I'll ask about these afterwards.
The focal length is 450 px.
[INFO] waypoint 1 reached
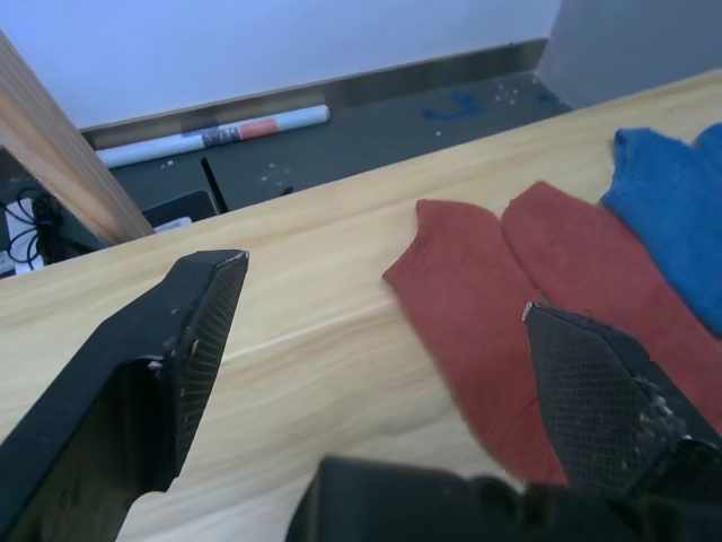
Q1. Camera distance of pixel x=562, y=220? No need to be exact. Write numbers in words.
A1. twenty-eight centimetres

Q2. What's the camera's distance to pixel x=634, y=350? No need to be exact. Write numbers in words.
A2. eight centimetres

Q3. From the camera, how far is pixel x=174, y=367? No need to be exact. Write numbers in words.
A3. six centimetres

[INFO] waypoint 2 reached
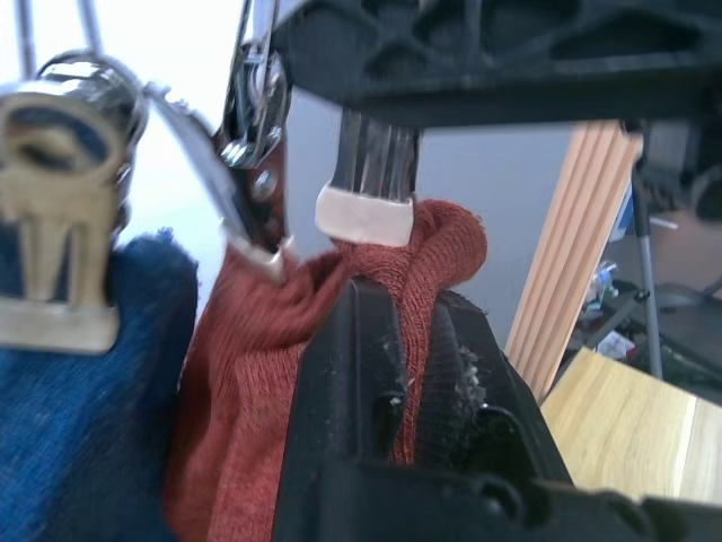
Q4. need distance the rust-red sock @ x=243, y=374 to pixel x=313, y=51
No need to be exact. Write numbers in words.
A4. seven centimetres

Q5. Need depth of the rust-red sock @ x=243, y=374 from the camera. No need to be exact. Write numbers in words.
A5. ten centimetres

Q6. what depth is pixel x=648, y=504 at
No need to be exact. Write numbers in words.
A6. five centimetres

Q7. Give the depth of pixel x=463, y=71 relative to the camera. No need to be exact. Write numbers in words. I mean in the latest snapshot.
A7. six centimetres

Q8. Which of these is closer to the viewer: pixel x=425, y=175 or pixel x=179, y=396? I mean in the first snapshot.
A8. pixel x=179, y=396

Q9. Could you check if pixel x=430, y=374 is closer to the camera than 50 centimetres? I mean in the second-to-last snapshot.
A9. yep

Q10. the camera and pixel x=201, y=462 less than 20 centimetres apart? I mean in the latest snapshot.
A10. yep

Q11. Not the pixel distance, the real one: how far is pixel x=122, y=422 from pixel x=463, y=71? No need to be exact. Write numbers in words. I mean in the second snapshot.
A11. ten centimetres

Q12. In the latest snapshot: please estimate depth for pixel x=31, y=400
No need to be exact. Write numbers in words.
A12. ten centimetres

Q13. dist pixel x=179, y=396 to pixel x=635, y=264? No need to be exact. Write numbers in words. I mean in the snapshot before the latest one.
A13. twenty-nine centimetres

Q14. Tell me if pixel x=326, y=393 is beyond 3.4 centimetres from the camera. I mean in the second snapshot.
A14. yep

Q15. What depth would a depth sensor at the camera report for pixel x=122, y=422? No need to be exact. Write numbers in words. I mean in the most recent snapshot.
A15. ten centimetres

